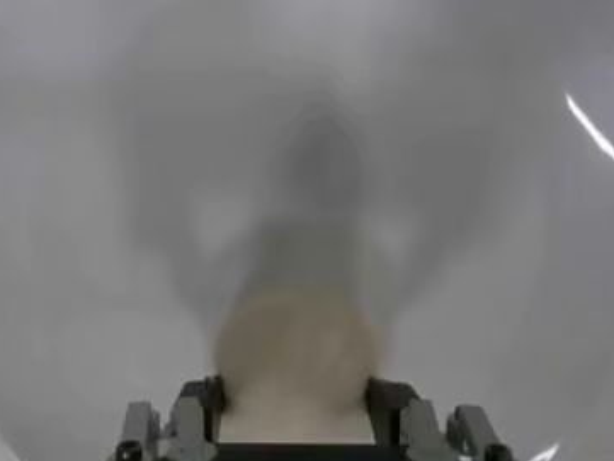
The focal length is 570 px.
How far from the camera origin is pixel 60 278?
0.238m

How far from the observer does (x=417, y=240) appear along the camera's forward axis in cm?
27.5

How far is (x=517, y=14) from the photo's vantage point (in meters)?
0.274

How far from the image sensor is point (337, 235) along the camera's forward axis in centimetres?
26.8

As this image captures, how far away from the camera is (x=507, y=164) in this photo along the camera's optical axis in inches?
11.07

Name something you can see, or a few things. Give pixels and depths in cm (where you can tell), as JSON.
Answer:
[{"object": "baozi", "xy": [293, 351]}, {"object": "plate", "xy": [60, 199], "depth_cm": 23.7}]

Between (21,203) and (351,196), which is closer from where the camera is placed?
(21,203)

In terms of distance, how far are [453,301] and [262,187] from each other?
4.27 inches

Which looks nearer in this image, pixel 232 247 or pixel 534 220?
pixel 232 247

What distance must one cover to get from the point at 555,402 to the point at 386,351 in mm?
95

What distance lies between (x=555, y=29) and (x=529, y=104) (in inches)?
1.38

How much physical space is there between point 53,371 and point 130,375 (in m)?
0.033

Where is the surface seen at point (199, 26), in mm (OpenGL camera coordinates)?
(-47, 89, -248)

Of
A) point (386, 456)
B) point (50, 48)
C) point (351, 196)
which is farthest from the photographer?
point (351, 196)

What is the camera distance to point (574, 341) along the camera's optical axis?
290mm

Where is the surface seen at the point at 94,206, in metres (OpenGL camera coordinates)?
(-0.093, 0.010, -0.241)

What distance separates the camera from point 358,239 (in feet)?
0.887

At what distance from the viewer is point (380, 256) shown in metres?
0.273
